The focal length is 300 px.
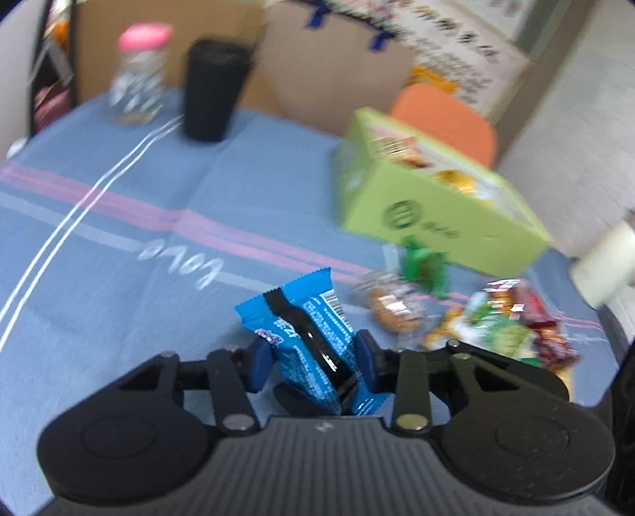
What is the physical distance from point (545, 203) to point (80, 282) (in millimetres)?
1142

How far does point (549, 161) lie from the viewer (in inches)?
31.08

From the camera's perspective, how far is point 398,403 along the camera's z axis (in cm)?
6.8

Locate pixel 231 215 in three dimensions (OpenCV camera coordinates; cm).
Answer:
(-8.6, -4.4, 25.6)

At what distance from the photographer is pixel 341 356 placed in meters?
0.137

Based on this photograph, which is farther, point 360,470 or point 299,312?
point 299,312

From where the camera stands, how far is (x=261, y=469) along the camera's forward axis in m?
0.046

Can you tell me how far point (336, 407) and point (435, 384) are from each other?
0.054m

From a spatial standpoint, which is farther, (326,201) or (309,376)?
(326,201)

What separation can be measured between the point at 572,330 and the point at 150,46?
0.757 meters

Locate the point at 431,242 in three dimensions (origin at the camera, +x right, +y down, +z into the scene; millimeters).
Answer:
(117, -24, 317)

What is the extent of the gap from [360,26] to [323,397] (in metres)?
0.831

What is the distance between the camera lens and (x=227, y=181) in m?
0.285

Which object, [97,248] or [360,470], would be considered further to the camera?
[97,248]

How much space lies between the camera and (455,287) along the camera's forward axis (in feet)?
1.027

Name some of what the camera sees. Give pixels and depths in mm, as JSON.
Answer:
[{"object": "open green box", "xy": [433, 206], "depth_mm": 282}, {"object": "blue tablecloth", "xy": [119, 222], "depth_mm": 201}]

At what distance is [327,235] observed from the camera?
288 millimetres

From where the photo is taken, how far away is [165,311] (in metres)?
0.173
